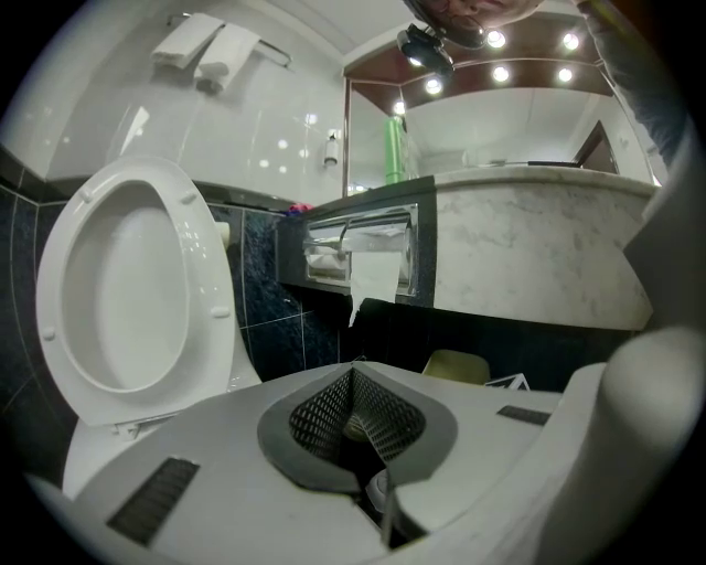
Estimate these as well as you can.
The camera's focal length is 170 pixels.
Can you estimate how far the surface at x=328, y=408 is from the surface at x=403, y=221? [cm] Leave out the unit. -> 28.7
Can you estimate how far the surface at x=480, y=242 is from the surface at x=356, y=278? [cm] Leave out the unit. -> 21.5
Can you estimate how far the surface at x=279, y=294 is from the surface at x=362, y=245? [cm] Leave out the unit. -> 42.3
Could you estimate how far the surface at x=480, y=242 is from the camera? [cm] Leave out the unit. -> 20.5
